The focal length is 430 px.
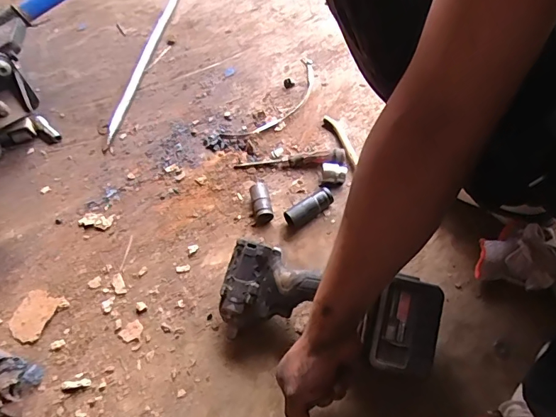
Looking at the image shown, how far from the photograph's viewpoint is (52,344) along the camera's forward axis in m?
0.590

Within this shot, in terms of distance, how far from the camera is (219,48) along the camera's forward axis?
93.6 cm

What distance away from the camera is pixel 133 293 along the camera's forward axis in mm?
623

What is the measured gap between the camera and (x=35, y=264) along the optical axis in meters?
0.666

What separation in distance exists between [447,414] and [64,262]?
57.5cm

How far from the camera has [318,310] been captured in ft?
1.392

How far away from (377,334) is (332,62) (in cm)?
59.6

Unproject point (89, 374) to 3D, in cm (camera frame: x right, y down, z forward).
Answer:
(-24.0, 21.2, 56.3)

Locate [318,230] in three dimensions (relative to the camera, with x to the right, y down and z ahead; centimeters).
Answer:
(6.4, 3.3, 65.7)

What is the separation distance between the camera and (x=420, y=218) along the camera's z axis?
1.234 ft

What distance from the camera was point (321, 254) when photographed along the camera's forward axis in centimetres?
64.0

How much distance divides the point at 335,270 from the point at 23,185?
2.015ft

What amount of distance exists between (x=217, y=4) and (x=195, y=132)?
1.347 ft

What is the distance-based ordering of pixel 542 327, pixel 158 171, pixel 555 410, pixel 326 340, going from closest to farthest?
pixel 555 410
pixel 326 340
pixel 542 327
pixel 158 171

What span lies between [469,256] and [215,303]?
369mm

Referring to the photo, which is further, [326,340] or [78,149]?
[78,149]

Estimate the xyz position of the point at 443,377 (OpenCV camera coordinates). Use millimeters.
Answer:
(208, 213, 522)

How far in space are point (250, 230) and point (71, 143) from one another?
0.395 metres

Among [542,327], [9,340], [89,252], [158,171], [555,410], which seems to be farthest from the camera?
[158,171]

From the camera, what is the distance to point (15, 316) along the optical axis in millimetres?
618

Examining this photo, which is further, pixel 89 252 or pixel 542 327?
pixel 89 252

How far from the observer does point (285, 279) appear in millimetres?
551
